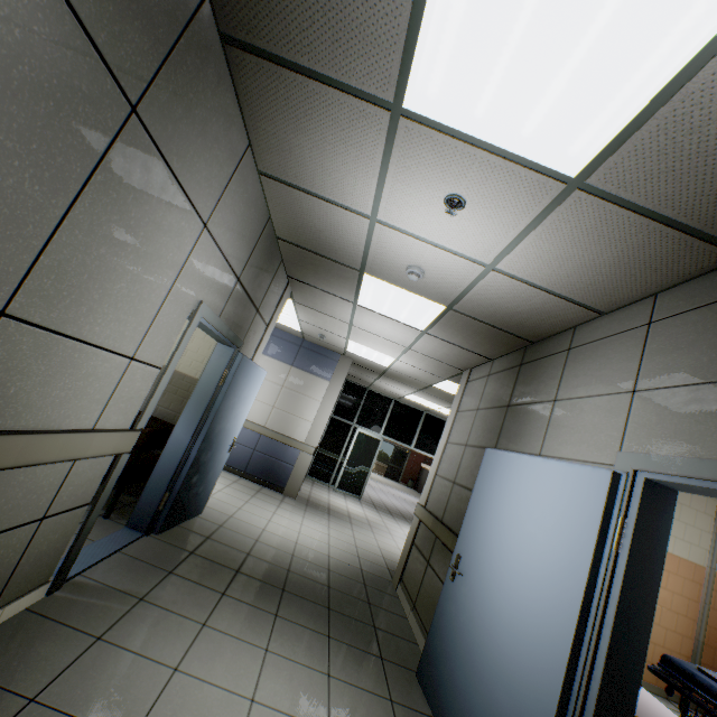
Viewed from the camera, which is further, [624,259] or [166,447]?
[166,447]

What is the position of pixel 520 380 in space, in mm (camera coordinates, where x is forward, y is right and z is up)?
(3836, 1732, -234)

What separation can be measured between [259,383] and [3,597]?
3172 mm

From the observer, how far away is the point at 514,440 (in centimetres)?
345

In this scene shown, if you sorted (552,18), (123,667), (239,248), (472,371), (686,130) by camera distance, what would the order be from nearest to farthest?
(552,18) < (686,130) < (123,667) < (239,248) < (472,371)

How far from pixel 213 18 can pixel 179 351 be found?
78.5 inches

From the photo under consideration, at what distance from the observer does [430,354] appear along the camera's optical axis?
222 inches

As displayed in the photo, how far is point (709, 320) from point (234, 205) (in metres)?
3.11

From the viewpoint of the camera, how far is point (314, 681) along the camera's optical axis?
254 centimetres

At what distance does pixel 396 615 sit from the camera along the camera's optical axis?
4.09 meters

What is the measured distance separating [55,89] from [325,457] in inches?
419

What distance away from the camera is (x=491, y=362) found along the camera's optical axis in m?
4.86

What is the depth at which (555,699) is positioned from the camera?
1839 mm

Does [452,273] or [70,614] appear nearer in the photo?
[70,614]

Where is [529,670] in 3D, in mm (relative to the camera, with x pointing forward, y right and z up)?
(2045, 975, -1780)

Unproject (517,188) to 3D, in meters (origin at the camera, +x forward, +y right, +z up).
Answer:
(2.03, 0.90, 0.96)

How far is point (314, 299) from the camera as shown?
5.29m

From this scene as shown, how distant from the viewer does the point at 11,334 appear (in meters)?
1.42

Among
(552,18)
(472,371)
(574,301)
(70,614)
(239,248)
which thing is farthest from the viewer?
(472,371)

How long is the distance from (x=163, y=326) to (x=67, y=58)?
4.90ft

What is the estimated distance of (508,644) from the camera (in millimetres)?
2260

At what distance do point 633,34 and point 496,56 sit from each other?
18.0 inches
